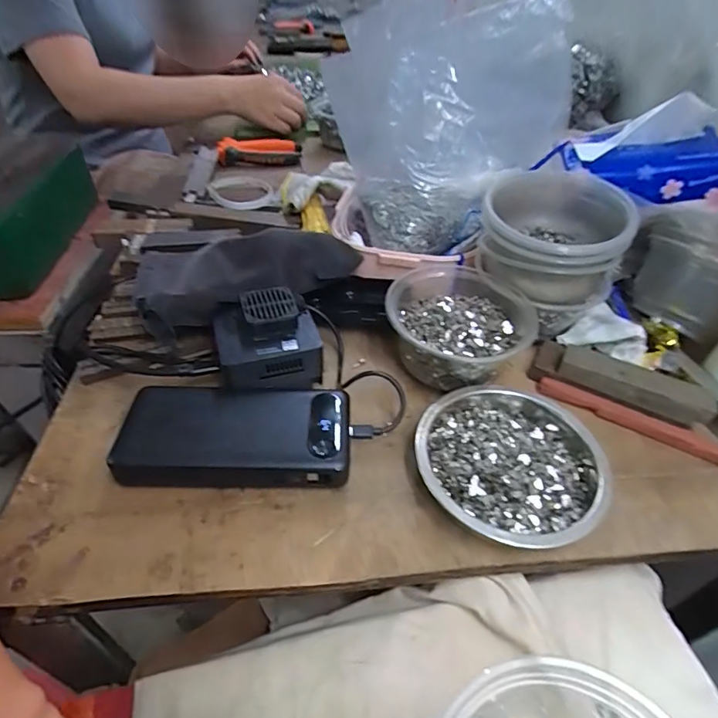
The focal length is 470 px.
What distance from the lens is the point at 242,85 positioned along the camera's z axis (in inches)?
30.98

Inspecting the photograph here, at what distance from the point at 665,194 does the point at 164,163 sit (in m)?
0.93

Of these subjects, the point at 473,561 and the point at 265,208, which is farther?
the point at 265,208

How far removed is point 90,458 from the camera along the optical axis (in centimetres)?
32.8

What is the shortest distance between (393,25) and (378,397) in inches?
20.42

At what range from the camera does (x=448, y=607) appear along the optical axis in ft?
0.98

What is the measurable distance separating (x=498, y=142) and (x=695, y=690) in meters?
0.46

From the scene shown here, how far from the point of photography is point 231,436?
1.047 feet

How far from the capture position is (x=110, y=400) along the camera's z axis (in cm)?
36.7

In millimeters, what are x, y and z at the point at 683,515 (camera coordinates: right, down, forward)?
(220, 106, 319)

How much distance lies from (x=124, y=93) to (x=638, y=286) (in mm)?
877

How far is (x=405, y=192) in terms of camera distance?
1.540ft

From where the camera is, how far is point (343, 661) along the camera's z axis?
10.63 inches

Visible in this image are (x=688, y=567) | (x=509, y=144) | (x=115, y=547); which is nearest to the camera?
(x=115, y=547)

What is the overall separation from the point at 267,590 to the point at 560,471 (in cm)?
20.2

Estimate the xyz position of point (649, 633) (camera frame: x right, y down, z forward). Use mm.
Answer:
(185, 175, 299)

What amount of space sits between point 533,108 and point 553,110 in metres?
0.02

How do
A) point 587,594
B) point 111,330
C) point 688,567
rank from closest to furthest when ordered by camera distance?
point 587,594, point 111,330, point 688,567

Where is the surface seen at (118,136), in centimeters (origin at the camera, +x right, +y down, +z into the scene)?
(-44.9, -41.6, 87.9)

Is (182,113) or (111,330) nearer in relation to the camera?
(111,330)

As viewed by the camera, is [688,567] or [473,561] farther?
[688,567]

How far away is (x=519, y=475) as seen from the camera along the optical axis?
295mm

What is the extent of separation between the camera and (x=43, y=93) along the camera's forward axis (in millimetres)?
837
